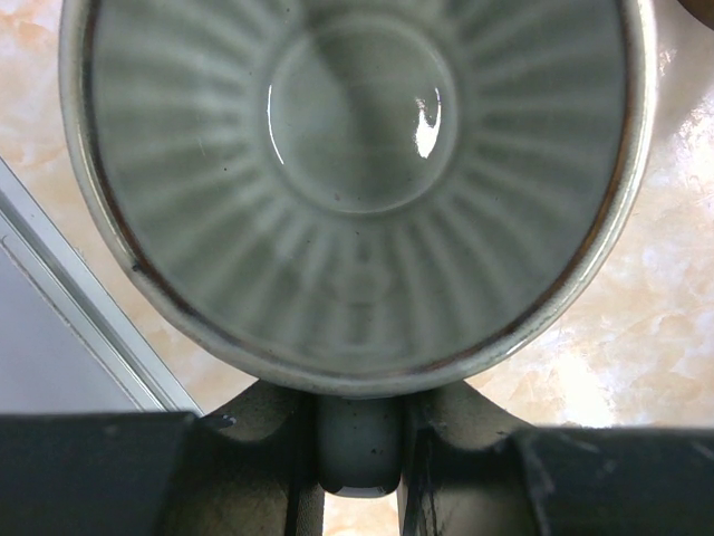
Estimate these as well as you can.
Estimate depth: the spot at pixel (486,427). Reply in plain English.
The spot at pixel (486,427) has a depth from the camera of 2.8 in.
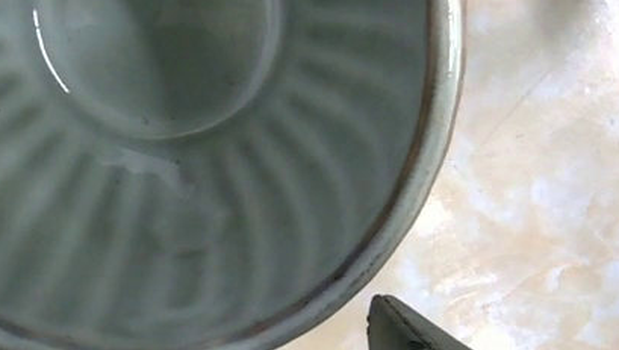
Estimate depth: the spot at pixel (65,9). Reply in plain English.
The spot at pixel (65,9) has a depth from the camera of 5.5 in.
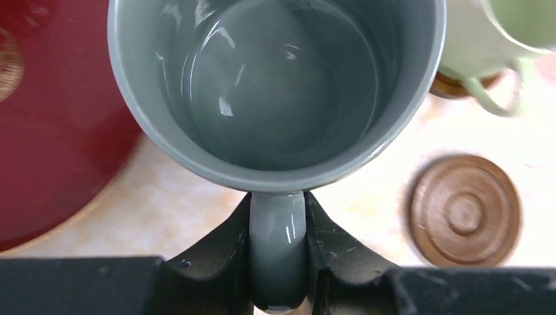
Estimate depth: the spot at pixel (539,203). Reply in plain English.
The spot at pixel (539,203) has a depth from the camera of 13.0 in.
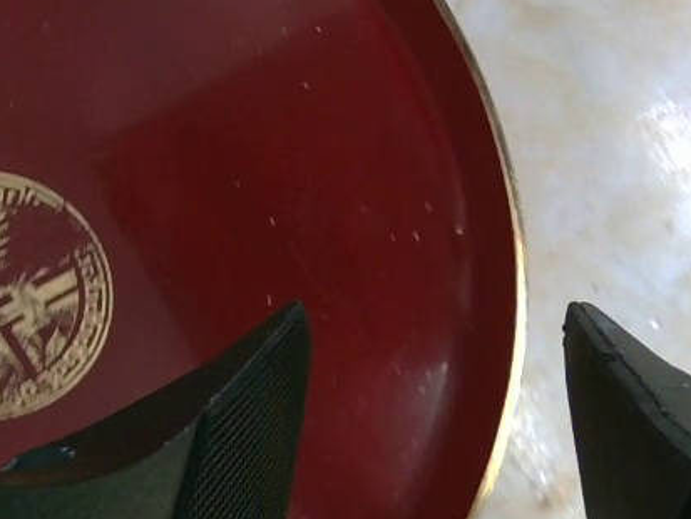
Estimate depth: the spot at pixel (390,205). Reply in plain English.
The spot at pixel (390,205) has a depth from the camera of 8.4 in.
